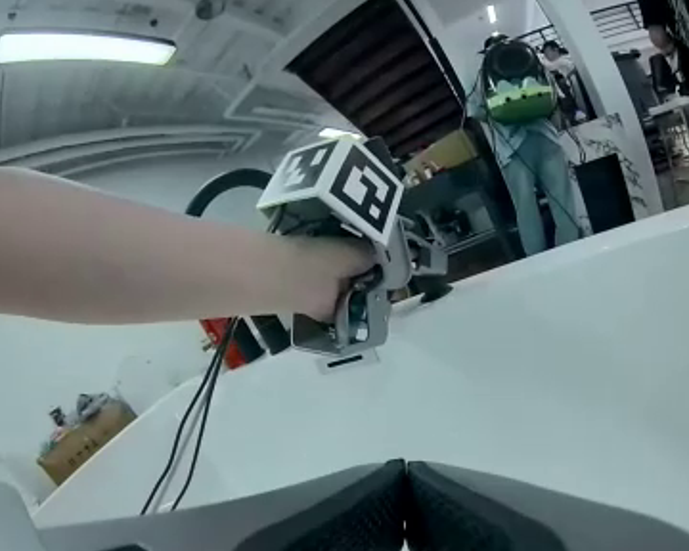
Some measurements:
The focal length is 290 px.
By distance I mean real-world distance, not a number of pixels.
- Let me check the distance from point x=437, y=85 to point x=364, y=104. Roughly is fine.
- Approximately 1.1 meters.
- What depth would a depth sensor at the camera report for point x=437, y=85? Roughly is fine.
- Approximately 3.7 meters.
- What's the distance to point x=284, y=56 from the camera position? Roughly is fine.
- Approximately 3.1 meters.
